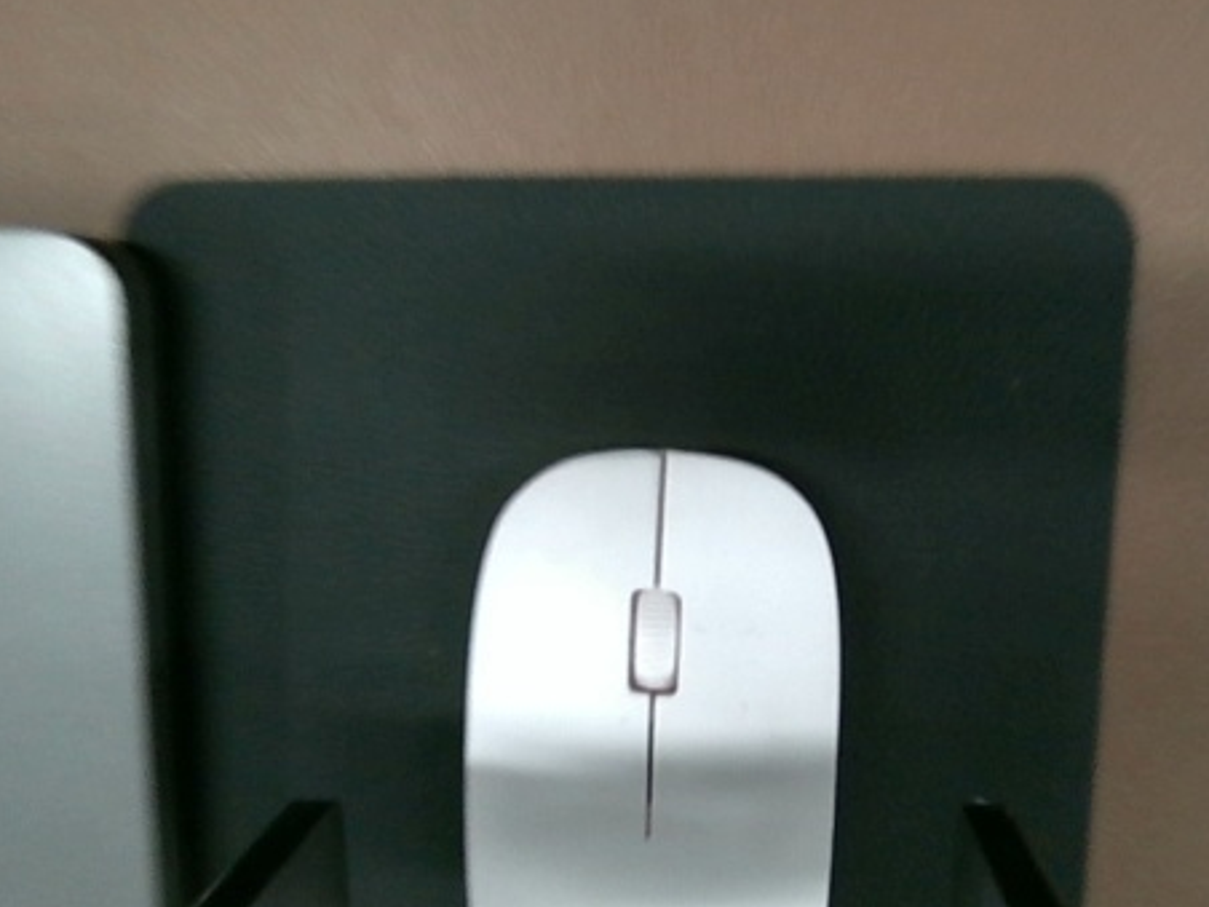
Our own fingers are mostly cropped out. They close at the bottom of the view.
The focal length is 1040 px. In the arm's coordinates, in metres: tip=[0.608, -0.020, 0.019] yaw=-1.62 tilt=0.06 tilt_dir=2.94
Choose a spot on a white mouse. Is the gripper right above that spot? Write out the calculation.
White mouse: pixel (653, 729)
Going straight down, the gripper lands at: (651, 849)
Error right in the picture: about 0.001 m
Error up in the picture: about 0.021 m
Picture right, in the arm's axes = (cos(yaw), sin(yaw)) = (cos(-1.62), sin(-1.62)) = (-0.049, -0.999)
Picture up, in the arm's axes = (-sin(yaw), cos(yaw)) = (0.999, -0.049)
Move = error right * picture right + error up * picture up = 0.001 * (-0.049, -0.999) + 0.021 * (0.999, -0.049) = (0.021, -0.002) m
New position = tip + move = (0.608, -0.020) + (0.021, -0.002) = (0.629, -0.022) m
Distance to move = sqrt(0.021^2 + (-0.002)^2) = 0.021 m
Lined up (within 0.02 m)? 0.021 >= 0.02, so no
